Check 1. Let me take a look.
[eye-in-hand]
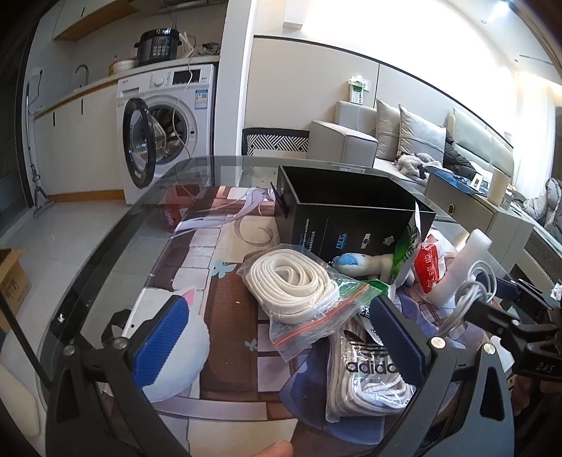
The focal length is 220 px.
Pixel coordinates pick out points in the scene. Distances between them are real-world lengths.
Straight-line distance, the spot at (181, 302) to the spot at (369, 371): 11.8 cm.
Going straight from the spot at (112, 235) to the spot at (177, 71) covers 105.5 cm.
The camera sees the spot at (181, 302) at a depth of 9.8 cm.
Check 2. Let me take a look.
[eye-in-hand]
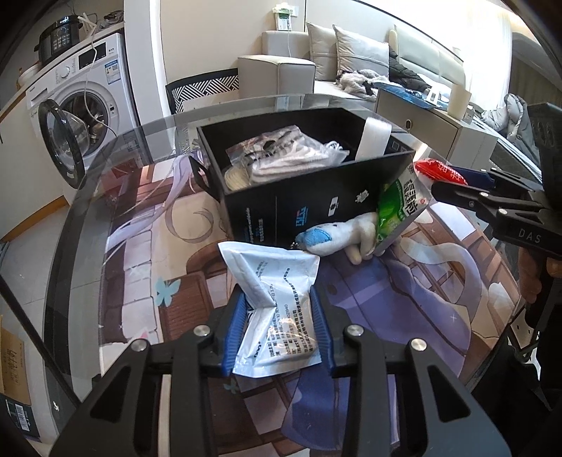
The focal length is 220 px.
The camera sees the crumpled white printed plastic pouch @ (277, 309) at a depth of 12.0 cm.
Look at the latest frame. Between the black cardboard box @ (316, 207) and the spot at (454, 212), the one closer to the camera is the black cardboard box @ (316, 207).
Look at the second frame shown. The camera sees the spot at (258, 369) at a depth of 10.0 cm.
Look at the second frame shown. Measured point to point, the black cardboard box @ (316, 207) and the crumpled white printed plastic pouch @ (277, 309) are 7.8 cm apart.
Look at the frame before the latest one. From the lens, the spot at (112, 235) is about 23.9 cm away.
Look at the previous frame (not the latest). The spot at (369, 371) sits 10.6 cm from the camera.
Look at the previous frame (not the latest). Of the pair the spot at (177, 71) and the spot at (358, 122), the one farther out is the spot at (358, 122).
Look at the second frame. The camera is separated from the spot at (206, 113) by 44.9 cm.
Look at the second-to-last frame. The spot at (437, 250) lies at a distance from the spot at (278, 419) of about 22.4 cm.
